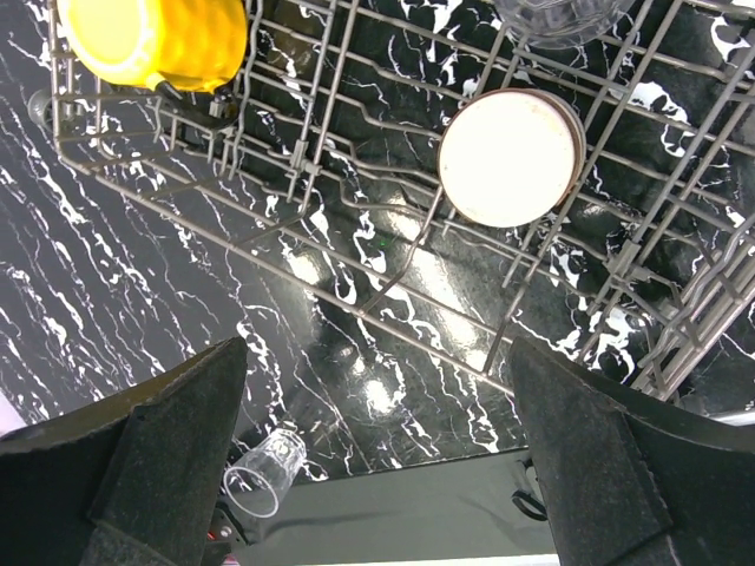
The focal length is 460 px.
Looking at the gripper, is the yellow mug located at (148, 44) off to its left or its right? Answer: Pretty sure it's left.
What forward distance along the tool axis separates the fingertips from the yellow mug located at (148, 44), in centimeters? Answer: 21.2 centimeters forward.
